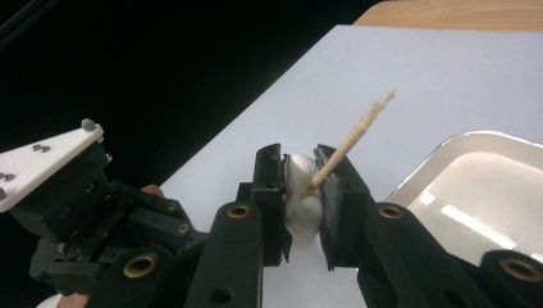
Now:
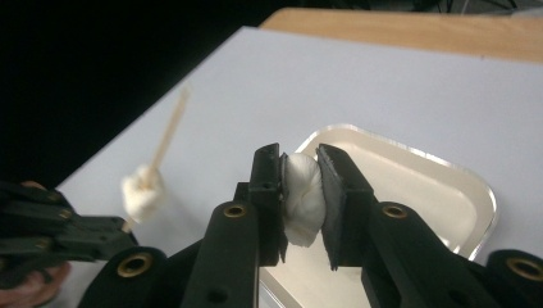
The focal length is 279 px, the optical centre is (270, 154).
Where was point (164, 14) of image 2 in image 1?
[250, 19]
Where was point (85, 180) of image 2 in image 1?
[186, 179]
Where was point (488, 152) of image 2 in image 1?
out of view
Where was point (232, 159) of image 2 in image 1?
hidden
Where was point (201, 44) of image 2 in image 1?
[283, 46]
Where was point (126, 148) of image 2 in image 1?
[222, 149]
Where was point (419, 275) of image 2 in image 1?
on the gripper
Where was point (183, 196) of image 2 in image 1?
hidden
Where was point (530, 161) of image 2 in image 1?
out of view
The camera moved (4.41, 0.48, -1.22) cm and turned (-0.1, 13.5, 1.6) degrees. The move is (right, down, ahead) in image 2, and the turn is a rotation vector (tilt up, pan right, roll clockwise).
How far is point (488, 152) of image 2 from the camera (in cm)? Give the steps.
Same point in image 1: out of view, so can't triangulate
Depth ≈ 20.8 cm
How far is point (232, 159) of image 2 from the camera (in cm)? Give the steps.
Same point in image 1: hidden, so can't triangulate
Depth ≈ 31.5 cm
